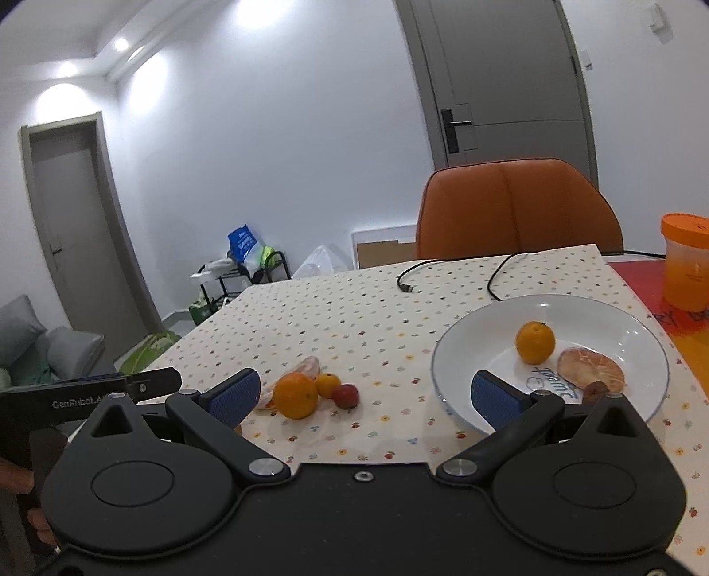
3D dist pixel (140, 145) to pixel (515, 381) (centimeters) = 291
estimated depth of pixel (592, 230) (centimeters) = 59
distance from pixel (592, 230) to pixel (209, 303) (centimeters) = 225
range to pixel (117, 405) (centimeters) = 7
